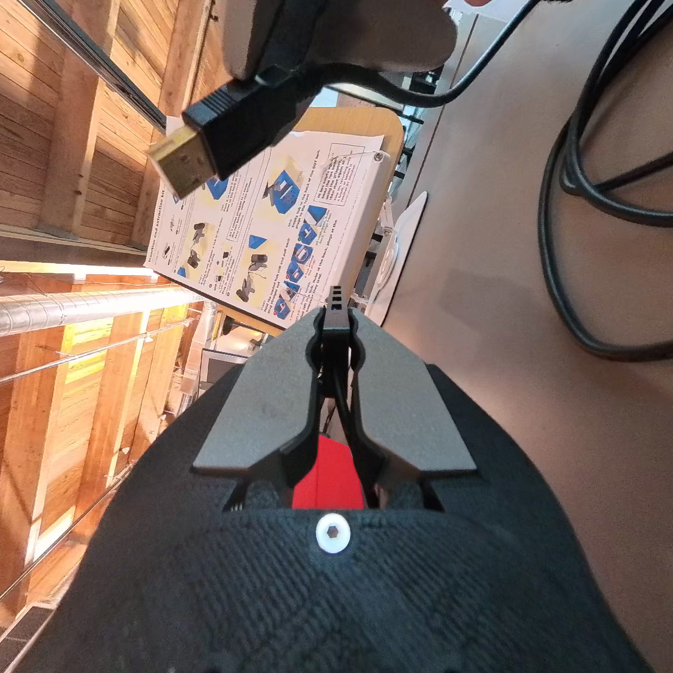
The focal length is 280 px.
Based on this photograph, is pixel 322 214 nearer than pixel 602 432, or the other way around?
pixel 602 432

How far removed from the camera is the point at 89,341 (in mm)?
3605

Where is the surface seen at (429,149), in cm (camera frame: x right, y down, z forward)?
(16.6, -33.4, 50.5)

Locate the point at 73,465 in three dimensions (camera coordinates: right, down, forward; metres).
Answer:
(-3.819, 1.878, 4.104)

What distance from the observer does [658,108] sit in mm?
118

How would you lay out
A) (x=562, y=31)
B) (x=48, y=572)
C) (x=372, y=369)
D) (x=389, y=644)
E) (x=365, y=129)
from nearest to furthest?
(x=389, y=644)
(x=372, y=369)
(x=562, y=31)
(x=365, y=129)
(x=48, y=572)

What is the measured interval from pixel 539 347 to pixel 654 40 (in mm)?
150

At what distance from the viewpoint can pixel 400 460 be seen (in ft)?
0.215

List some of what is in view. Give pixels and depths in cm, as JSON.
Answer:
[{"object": "hub", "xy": [335, 313], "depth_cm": 12.5}]

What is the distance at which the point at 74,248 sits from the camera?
2.296 m

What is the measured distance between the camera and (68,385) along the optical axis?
137.28 inches

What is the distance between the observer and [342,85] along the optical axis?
742 millimetres

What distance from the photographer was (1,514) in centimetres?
307.3

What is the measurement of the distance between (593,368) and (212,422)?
0.453 ft

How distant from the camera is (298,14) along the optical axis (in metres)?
0.086

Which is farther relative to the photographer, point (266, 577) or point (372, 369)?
point (372, 369)
